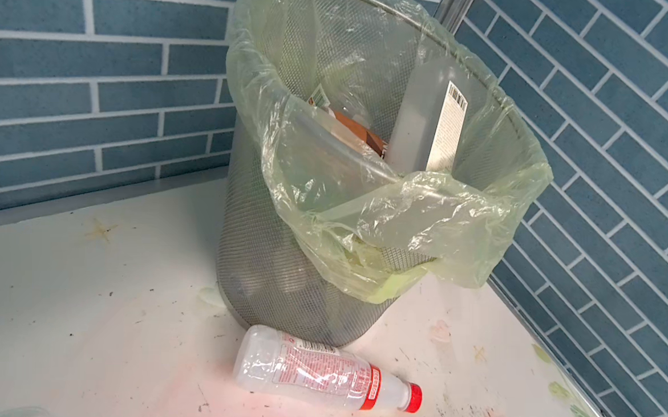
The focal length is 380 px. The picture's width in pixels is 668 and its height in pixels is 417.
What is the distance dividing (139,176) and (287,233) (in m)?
0.303

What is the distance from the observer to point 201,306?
0.451m

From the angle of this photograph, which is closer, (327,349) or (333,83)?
(327,349)

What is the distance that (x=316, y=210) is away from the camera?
0.771 ft

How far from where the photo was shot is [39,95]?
403 millimetres

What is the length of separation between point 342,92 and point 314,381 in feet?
0.934

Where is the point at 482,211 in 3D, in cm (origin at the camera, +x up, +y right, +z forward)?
(-0.2, 8.8, 21.2)

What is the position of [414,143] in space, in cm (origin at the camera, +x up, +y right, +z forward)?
(5.3, 7.4, 33.7)

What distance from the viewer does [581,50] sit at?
49.5cm

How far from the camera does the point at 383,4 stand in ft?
1.284

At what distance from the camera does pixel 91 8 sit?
0.372 meters

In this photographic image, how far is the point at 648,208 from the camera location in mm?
468

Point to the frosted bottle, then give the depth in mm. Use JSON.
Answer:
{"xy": [431, 118], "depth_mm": 346}

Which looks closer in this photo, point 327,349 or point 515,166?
point 515,166

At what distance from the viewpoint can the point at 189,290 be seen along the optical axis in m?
0.458

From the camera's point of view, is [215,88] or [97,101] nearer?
[97,101]

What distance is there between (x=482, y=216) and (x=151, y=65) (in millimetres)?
375

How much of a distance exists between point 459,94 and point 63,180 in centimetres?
44.0
